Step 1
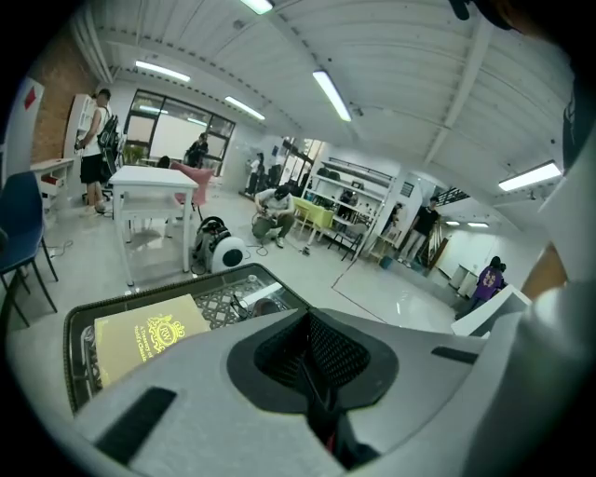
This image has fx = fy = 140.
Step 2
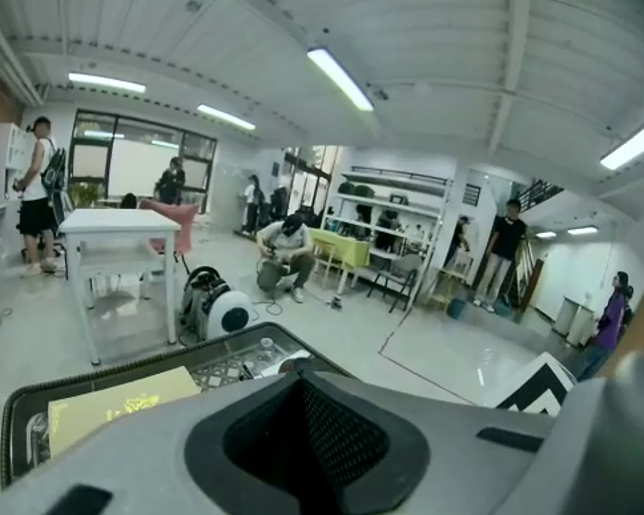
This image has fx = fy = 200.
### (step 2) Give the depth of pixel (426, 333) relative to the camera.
2.20 m from the camera.

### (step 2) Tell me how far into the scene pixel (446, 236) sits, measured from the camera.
Its depth is about 3.09 m.

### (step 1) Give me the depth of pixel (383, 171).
Estimated at 6.77 m.

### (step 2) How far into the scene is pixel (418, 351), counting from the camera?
Close to 1.77 m.

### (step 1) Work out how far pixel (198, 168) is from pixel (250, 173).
Looks like 2.65 m.

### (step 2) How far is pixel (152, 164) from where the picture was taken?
The camera is 3.42 m from pixel (152, 164).

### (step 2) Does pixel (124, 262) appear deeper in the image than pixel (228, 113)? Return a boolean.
False

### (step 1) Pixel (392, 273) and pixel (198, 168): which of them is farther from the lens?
That would be pixel (392, 273).

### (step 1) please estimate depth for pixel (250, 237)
It's roughly 2.13 m from the lens.

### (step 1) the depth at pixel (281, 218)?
2.14 m or so.

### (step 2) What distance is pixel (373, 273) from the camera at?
Roughly 3.25 m.

